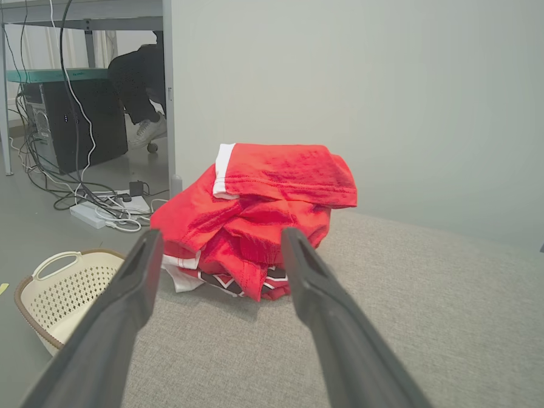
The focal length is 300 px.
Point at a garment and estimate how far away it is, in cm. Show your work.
Pixel: (258, 214)
Endpoints: (193, 290), (304, 145)
Size in pixels = √((304 - 193)² + (290 - 145)²) = 183 px
Real size ≈ 18.7 cm
Distance from the camera = focal length × real size / size in pixels = 300 × 18.7 / 183 = 30.7 cm
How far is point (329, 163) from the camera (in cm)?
28.4
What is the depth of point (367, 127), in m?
0.70
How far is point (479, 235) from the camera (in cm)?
68.7
